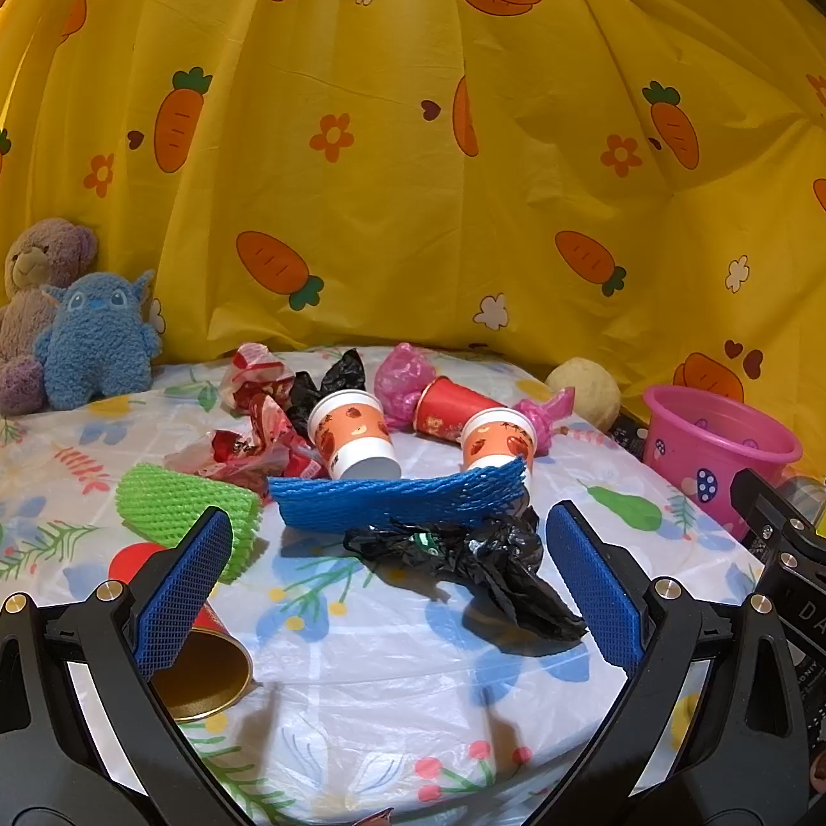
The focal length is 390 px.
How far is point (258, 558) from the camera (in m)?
0.244
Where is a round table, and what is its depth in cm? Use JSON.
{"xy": [382, 686], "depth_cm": 16.5}
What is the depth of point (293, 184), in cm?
52.9
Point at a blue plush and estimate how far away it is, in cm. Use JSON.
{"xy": [97, 340], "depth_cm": 40.8}
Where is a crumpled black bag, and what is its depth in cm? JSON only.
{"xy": [478, 558], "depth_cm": 21.7}
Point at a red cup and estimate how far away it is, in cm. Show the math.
Location: (449, 407)
Edge pixels: (445, 440), (470, 389)
Span in pixels = √((470 − 445)² + (440 − 389)²) = 57 px
Physical span ≈ 6.1 cm
Distance = focal length × physical span / span in pixels = 390 × 6.1 / 57 = 41.7 cm
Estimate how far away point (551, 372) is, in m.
0.682
